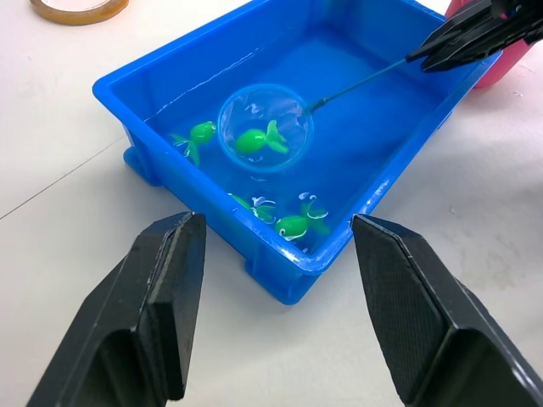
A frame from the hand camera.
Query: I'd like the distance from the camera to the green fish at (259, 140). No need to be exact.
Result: It's about 24 cm away.
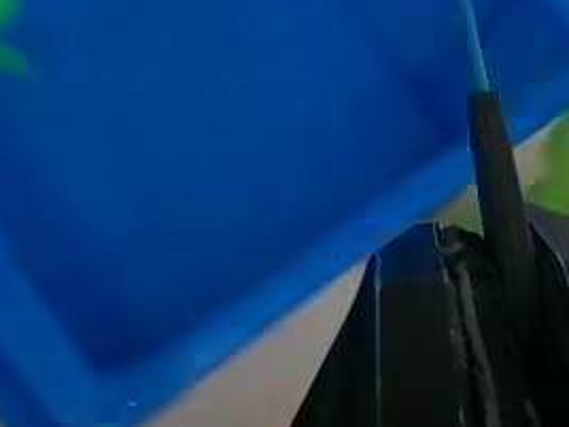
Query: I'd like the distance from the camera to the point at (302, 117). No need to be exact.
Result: It's about 28 cm away.
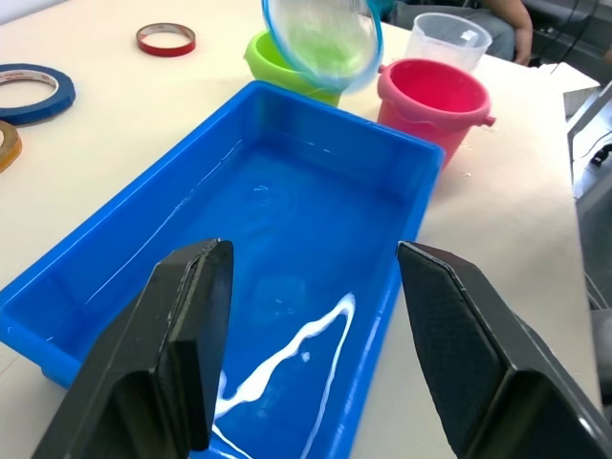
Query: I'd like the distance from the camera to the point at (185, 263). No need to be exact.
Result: It's about 7 cm away.
